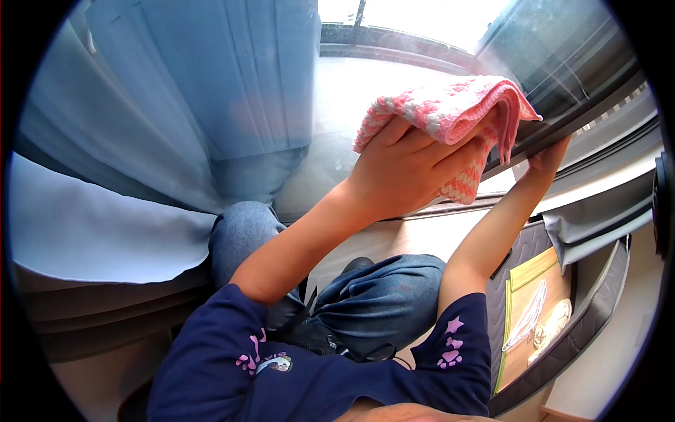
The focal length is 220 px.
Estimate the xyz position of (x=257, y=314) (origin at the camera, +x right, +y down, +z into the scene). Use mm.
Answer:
(-94, 118, 207)

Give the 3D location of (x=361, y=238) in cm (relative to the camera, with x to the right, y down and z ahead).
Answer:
(6.6, 10.5, 73.8)

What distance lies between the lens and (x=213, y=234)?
29.2 cm

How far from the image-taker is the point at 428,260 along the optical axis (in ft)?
1.148

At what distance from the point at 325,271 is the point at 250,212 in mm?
464

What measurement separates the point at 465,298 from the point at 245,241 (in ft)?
1.025

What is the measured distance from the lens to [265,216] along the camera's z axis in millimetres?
303

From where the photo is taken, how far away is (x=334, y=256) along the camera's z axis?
722 millimetres

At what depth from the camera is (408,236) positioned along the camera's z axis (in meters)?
0.763

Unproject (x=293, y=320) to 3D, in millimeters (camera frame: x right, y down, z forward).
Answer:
(-101, 235, 402)

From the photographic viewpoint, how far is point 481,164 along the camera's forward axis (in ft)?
0.563

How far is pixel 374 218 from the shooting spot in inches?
7.96

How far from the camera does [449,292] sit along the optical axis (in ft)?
0.872

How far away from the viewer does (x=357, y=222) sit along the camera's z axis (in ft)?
0.665
